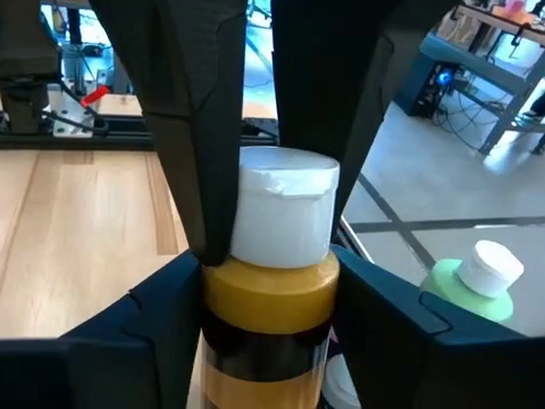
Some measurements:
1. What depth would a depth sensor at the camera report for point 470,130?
10 ft.
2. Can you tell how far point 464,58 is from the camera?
10 ft.
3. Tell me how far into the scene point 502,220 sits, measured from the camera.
7 ft.
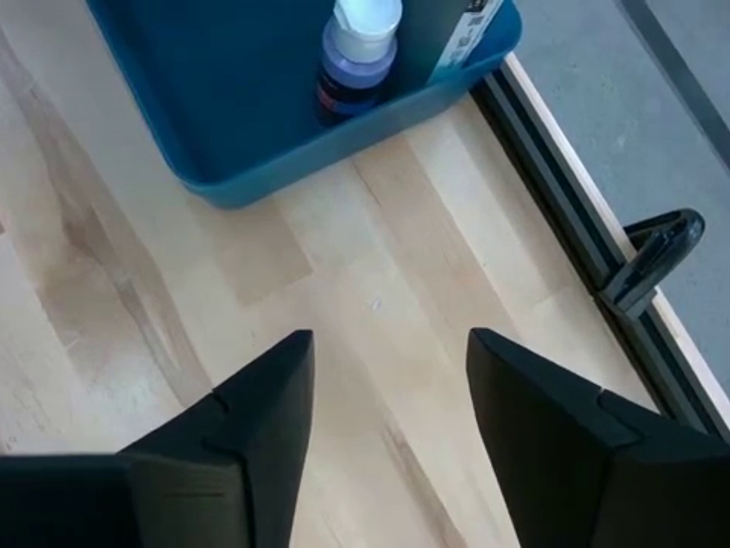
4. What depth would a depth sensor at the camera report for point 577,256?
1 ft.
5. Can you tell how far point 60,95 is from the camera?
1 ft.
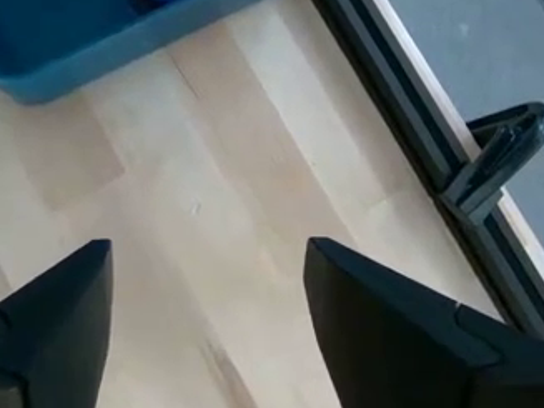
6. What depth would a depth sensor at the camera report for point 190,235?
1 ft.
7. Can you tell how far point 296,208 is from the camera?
1 ft.
